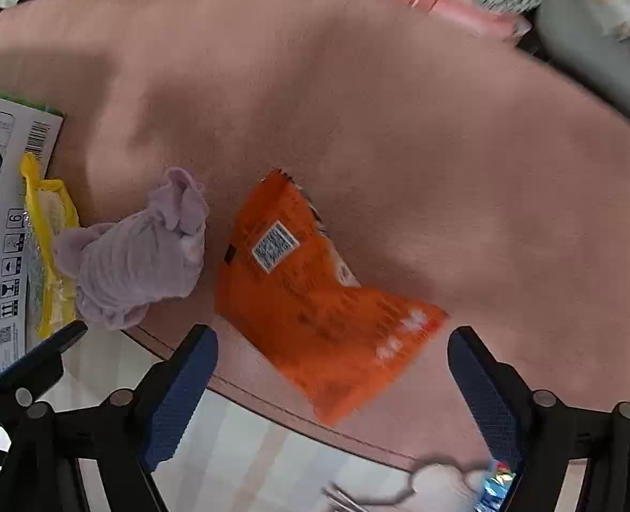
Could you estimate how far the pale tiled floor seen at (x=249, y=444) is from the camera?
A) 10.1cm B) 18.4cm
B
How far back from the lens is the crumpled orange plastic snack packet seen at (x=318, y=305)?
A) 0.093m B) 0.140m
B
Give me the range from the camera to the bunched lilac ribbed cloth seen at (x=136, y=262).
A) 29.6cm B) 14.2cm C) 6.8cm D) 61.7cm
B
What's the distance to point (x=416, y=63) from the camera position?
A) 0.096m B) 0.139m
B
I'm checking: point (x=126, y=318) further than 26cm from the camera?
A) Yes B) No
B
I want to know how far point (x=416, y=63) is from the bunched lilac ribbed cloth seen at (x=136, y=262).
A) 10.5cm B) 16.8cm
B
